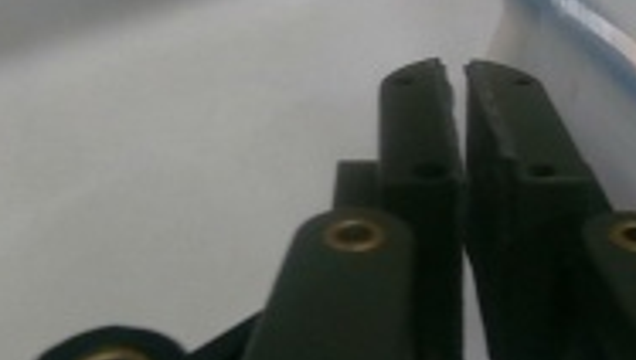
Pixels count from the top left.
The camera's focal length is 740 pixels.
What's the camera depth reading for the spot at (243, 344)?
a) 11.7 cm
b) 28.2 cm
c) 7.5 cm
d) 18.2 cm
c)
Estimate how far from the lens the spot at (25, 73) is.
a) 11.1 cm
b) 15.6 cm
b)
Range to the spot at (266, 174)?
a) 29.7 cm
b) 14.9 cm
c) 7.5 cm
d) 3.8 cm
b)
Looking at this photo, what's the depth of the spot at (552, 185)?
a) 1.0 cm
b) 4.0 cm
c) 2.0 cm
d) 8.1 cm
d)
Judging from the image, how far is the spot at (266, 174) from the spot at (103, 236)?
a) 3.2 cm
b) 1.5 cm
a)
Work out how far the spot at (535, 249) is from the camera's viewpoint.
a) 8.2 cm
b) 2.8 cm
c) 1.7 cm
d) 4.8 cm
a)
